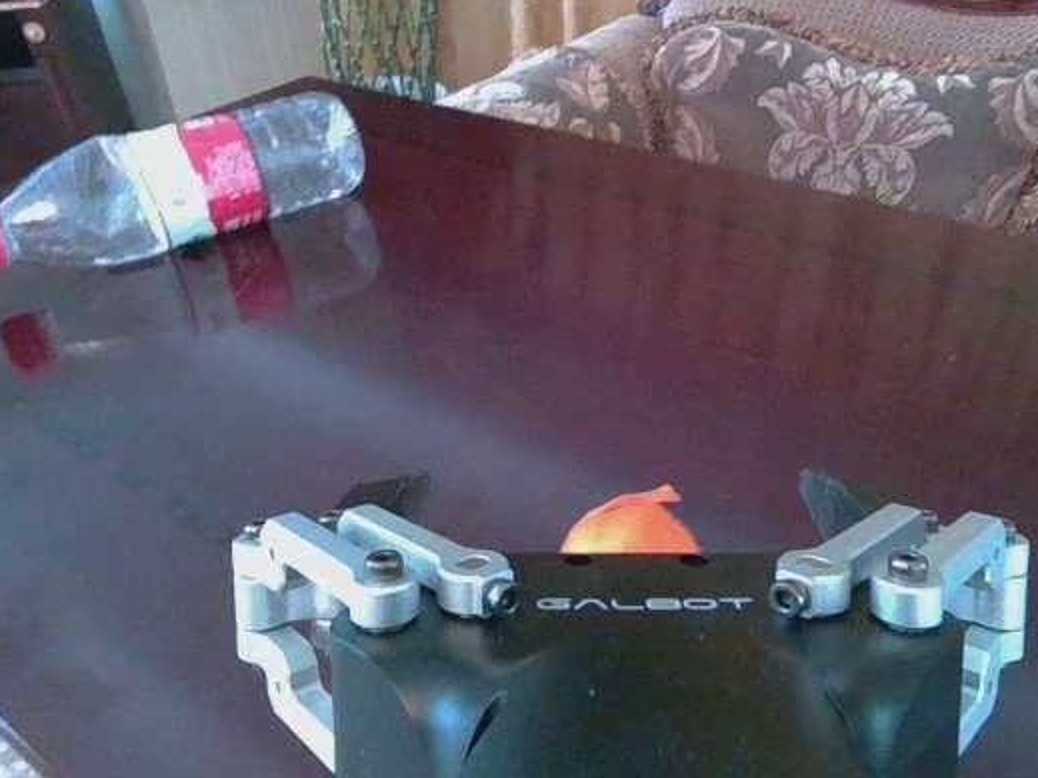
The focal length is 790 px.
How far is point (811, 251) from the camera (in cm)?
42.4
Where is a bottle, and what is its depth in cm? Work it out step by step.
Position in the image: (119, 199)
Opposite edges: (141, 133), (166, 251)
Size in pixels = sqrt((166 - 141)^2 + (251 - 133)^2) = 121 px
True size: about 6.3 cm
Distance from the camera = focal length * true size / size in pixels = 790 * 6.3 / 121 = 41.1 cm
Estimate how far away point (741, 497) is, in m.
0.284
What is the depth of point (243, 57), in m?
2.519
